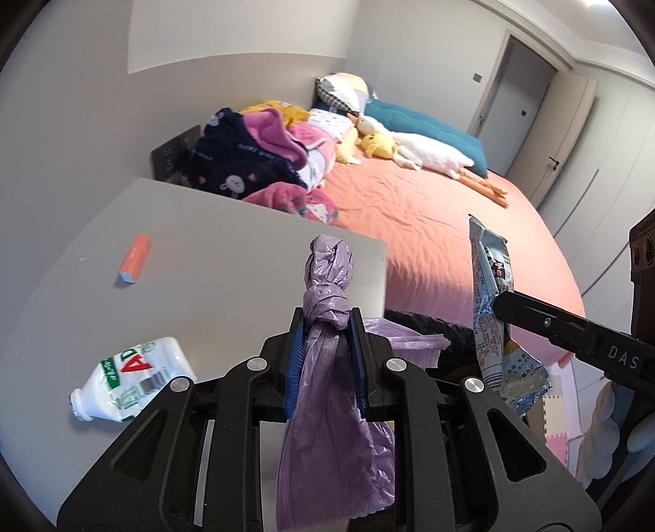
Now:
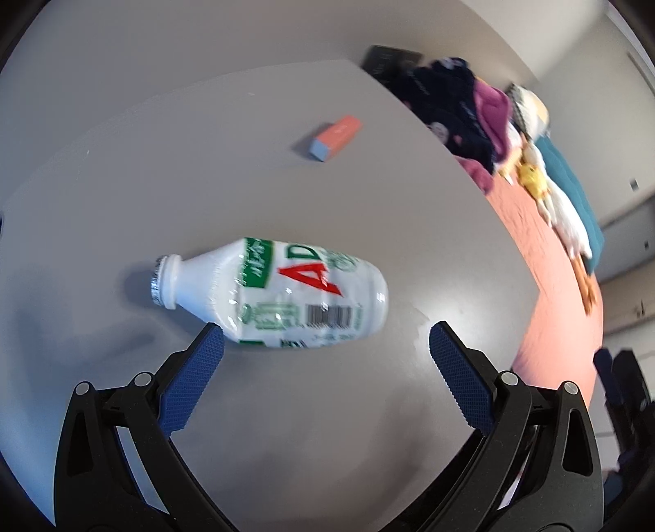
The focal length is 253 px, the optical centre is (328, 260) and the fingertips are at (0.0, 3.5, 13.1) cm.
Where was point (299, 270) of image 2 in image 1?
[129, 364]
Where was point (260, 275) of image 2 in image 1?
[115, 379]
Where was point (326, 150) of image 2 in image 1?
[129, 275]
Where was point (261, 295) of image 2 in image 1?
[120, 389]
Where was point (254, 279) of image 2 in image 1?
[114, 382]
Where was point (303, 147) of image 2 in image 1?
[119, 281]
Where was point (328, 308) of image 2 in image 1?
[150, 378]
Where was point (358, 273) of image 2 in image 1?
[156, 349]
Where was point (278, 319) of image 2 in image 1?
[131, 398]
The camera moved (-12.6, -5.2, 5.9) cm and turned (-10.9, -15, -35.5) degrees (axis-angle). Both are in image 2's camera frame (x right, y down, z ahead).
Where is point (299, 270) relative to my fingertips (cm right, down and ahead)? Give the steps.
Same point in image 1: (129, 364)
Lens distortion: too large to triangulate
Estimated depth ≈ 14.5 cm
Right of the camera = (x - centre x) × depth / focal length = (299 - 328) × 14.5 / 253 = -1.7 cm
Down from the camera = (y - centre y) × depth / focal length = (270 - 260) × 14.5 / 253 = 0.6 cm
From the fingertips = (right, down, depth) - fingertips = (-1.7, 0.6, 14.5) - (0.0, 3.5, 13.1) = (-1.7, -2.9, 1.4) cm
If I closed now, would that point be between the fingertips? no
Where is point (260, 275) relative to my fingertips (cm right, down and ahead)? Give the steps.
Same point in image 1: (115, 379)
Lens distortion: too large to triangulate
Estimated depth ≈ 14.0 cm
Right of the camera ≈ -3.9 cm
Down from the camera ≈ 0.9 cm
From the fingertips = (right, down, depth) - fingertips = (-3.9, 0.9, 14.0) - (0.0, 3.5, 13.1) = (-3.9, -2.6, 0.9) cm
If I closed now, would that point be between the fingertips? no
